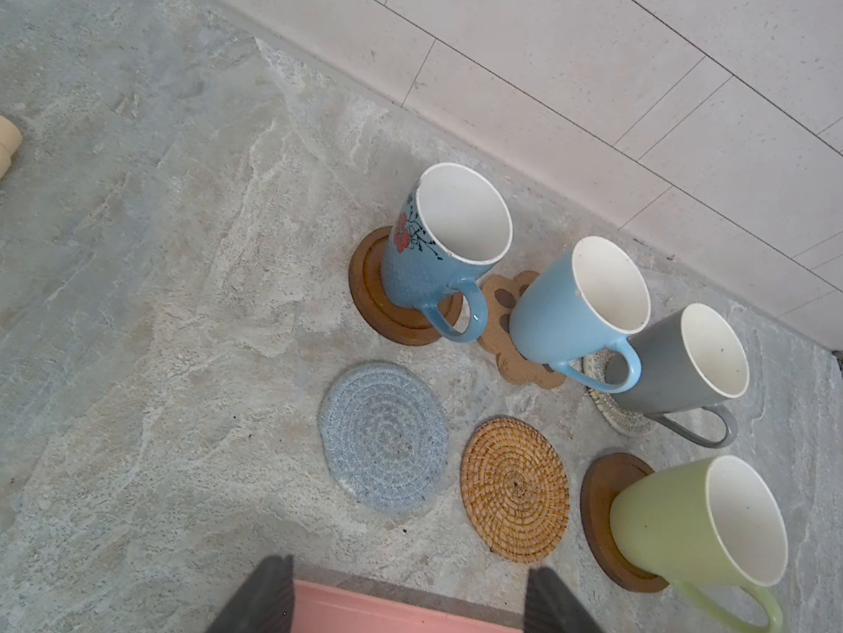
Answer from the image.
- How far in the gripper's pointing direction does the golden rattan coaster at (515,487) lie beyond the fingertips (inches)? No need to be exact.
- Around 9 in forward.
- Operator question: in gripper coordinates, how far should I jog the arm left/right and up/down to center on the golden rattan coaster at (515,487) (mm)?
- Go 93 mm to the right and 222 mm down.
